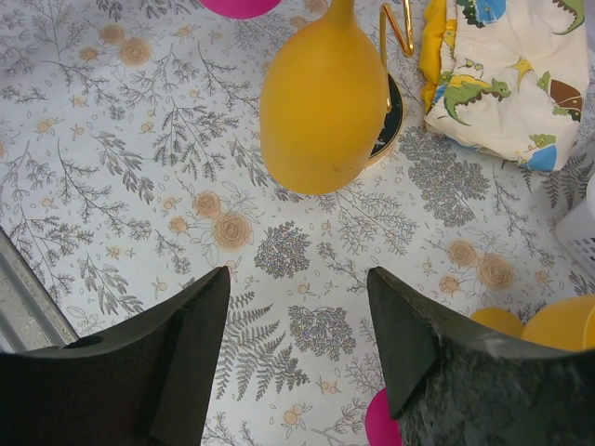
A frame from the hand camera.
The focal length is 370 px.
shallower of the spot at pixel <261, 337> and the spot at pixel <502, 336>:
the spot at pixel <502, 336>
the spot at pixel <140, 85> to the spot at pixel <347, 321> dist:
360 millimetres
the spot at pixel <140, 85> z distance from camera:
431 millimetres
